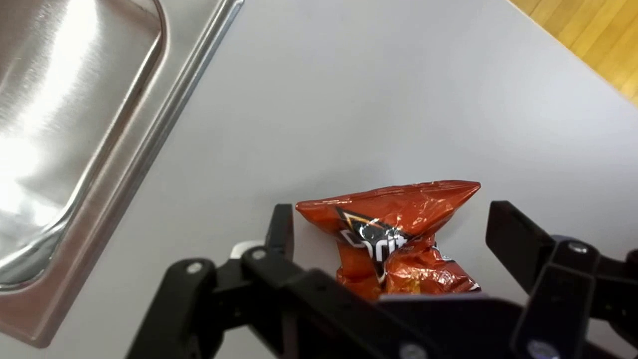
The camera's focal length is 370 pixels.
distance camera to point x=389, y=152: 32.0 centimeters
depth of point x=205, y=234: 32.8 centimeters
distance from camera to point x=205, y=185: 31.7 centimeters
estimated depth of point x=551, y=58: 31.1 centimeters
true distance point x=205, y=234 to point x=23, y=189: 15.3 centimeters
